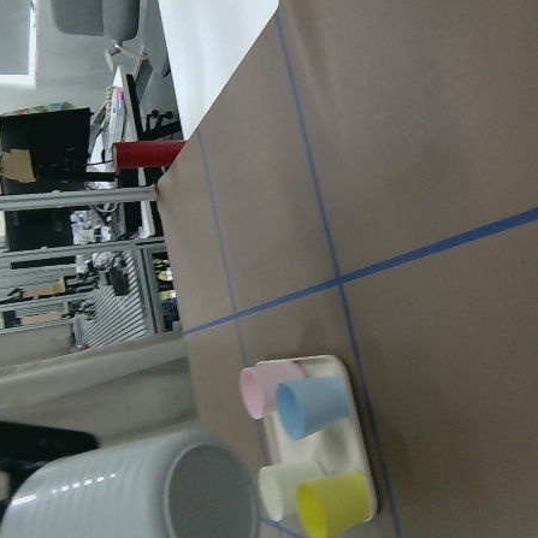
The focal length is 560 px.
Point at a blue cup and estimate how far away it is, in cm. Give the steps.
Location: (309, 405)
Opposite edges: (307, 380), (319, 429)
Apparent size = sqrt((319 - 307)**2 + (429 - 380)**2) = 50 px
Physical size ~ 6.5 cm
Depth = focal length * physical size / apparent size = 560 * 6.5 / 50 = 72.8 cm
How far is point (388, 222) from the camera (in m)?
0.684
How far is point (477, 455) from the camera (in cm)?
59.9
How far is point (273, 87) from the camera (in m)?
0.920
